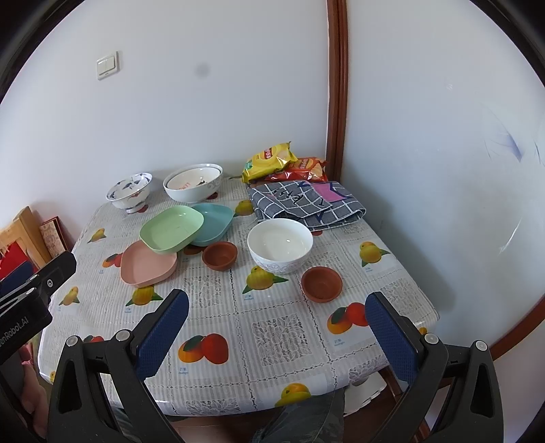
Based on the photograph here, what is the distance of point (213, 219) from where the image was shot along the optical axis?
52.5 cm

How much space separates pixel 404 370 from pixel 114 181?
0.91 m

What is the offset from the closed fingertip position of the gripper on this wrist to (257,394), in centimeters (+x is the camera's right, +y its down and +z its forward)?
(-2.8, 18.8, 10.0)

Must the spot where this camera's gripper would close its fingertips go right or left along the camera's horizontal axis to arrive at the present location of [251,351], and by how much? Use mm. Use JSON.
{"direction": "left", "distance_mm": 40}

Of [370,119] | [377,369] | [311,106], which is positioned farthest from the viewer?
[311,106]

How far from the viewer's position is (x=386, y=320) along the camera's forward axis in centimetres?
8.2

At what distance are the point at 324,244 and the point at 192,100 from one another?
610 mm

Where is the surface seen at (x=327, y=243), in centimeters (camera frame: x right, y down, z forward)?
(11.3, 2.4, 46.1)

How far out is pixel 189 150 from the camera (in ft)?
2.16

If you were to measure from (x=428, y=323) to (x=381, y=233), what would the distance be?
388mm

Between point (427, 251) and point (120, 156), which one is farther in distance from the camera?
point (120, 156)

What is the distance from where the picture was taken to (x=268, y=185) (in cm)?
57.9

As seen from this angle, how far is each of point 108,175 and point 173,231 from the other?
18.98 inches

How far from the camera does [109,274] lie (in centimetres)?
37.8

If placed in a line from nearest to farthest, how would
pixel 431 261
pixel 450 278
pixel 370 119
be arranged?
pixel 450 278
pixel 431 261
pixel 370 119

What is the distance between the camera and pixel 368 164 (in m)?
0.63

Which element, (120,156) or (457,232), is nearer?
(457,232)

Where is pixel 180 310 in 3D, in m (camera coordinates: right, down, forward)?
(-0.050, 0.040, 0.095)

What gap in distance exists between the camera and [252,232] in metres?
0.41

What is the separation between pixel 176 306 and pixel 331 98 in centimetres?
81.4

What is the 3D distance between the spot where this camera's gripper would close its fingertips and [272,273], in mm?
273

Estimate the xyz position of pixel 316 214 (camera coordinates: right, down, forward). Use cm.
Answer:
(9.7, -4.5, 50.9)

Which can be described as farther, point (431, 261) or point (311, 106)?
point (311, 106)

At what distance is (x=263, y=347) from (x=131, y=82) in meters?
0.83

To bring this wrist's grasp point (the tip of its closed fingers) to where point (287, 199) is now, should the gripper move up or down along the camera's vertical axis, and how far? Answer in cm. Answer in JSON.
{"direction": "up", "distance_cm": 12.2}

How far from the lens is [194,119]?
0.60 metres

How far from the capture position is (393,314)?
0.269ft
